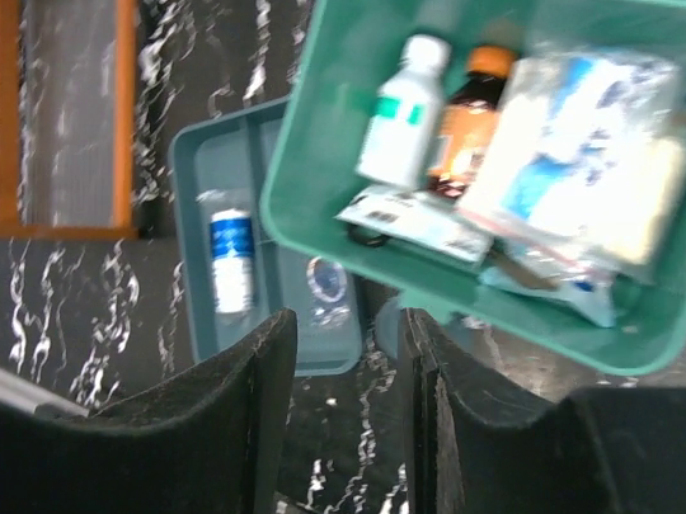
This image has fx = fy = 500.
Query: Which way must you shift to be aligned with the lid at <489, 60>: left or right?
Result: right
Query: how far away is the lid at <489, 60> from the camera in this shot
Result: 317 millimetres
